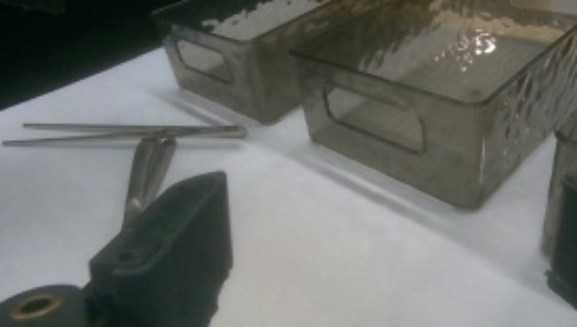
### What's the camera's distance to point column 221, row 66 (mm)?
399

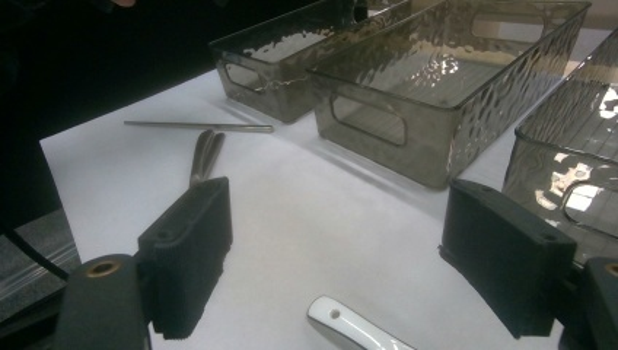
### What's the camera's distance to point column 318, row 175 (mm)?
300

